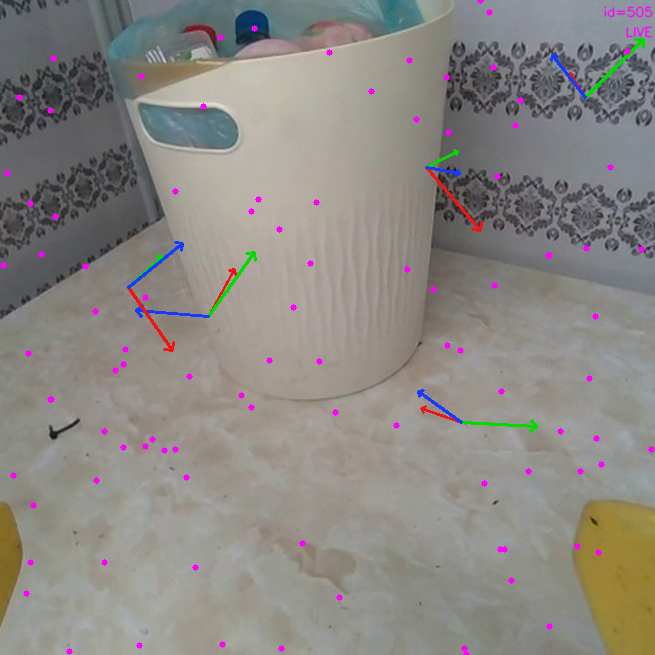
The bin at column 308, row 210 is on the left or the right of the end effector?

right

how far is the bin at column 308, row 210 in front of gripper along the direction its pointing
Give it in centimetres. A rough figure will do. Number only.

31

